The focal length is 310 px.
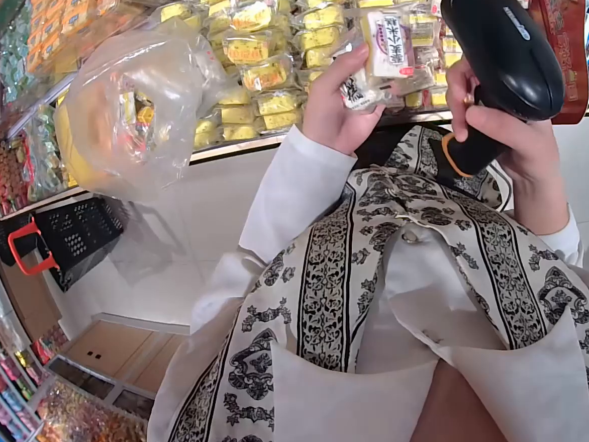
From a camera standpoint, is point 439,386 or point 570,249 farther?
point 570,249

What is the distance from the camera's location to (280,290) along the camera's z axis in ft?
0.736

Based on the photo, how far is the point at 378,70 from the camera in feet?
0.696

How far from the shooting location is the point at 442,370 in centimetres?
15.5

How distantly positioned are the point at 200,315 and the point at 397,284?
0.243 metres

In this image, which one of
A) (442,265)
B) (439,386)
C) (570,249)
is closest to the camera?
(439,386)

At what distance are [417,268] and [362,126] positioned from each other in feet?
0.502

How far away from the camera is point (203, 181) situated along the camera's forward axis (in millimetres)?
1371

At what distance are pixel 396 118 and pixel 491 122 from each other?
0.310m

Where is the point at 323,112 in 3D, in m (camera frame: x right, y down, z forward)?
(0.024, -0.096, 0.261)

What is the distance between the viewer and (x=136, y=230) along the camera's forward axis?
1.818 meters

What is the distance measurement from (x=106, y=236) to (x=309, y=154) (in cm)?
191.5

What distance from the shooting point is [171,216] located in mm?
1582

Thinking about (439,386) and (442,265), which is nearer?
(439,386)

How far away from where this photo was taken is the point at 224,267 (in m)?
0.351

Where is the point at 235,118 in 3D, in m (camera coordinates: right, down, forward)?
(-0.092, -0.148, 0.436)

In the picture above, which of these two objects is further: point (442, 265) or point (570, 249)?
point (570, 249)

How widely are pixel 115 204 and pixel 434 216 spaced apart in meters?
2.147

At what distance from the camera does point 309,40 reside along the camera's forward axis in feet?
1.179

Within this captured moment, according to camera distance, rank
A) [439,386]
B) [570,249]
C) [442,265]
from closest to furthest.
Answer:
[439,386] < [442,265] < [570,249]

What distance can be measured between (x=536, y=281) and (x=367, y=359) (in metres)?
0.134

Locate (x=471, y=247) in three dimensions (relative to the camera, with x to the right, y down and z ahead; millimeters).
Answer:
(120, 20, 186)

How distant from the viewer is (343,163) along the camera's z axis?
30.0 centimetres
